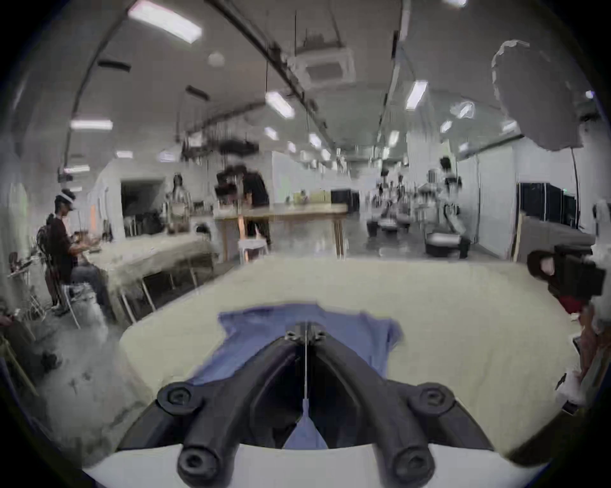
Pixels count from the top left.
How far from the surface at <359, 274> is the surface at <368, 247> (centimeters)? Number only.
226.9

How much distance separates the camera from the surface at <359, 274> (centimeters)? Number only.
86.4

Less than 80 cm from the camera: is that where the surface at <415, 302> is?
Yep

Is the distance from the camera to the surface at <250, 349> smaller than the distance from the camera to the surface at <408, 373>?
Nope

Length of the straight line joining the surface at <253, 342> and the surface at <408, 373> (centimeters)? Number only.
40.1

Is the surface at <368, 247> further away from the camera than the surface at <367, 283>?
Yep

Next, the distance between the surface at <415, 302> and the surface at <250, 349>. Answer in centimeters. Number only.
58.1

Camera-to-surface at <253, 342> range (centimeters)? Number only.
43.7

